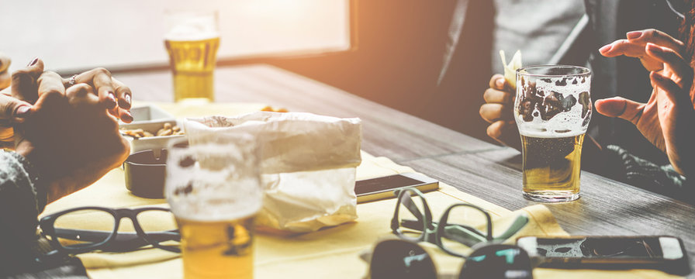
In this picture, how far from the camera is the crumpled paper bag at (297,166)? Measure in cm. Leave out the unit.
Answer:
96.1
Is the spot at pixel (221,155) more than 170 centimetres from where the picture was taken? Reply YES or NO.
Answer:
NO
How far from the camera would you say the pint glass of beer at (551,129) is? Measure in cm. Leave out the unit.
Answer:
106.4
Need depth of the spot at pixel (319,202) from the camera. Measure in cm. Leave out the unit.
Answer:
97.8
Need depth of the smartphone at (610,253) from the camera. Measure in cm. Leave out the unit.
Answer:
89.7
